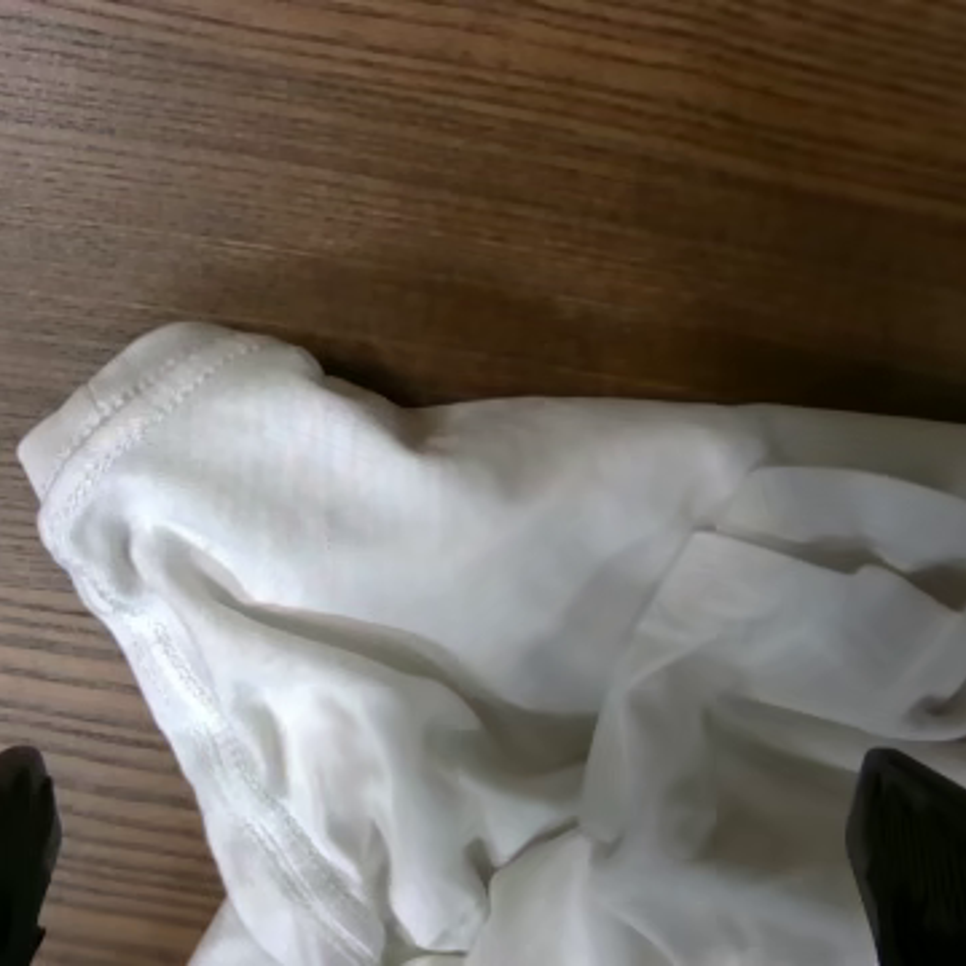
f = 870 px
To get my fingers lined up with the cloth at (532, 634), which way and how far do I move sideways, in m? 0.016 m to the right.
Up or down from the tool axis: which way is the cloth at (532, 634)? Down.
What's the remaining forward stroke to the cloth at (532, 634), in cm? Roughly 8.3 cm.
